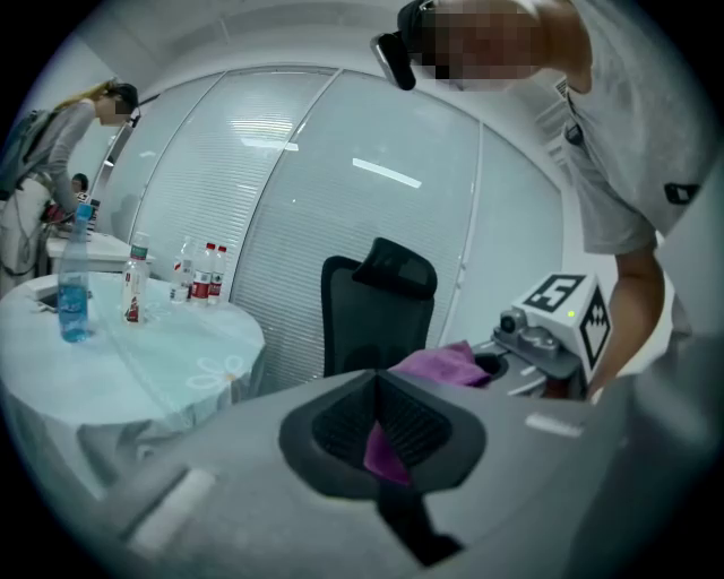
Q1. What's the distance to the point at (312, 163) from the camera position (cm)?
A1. Somewhere near 76.2 centimetres.

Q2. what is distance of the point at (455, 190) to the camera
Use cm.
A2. About 86.1 centimetres from the camera.

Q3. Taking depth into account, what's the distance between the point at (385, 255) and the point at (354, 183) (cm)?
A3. That's roughly 47.5 centimetres.

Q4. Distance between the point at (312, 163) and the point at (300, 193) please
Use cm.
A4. Close to 19.0 centimetres.

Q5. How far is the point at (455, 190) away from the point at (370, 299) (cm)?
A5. 83.2 centimetres or so.

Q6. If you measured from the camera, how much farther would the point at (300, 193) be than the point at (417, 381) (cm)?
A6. Something like 67.6 centimetres.

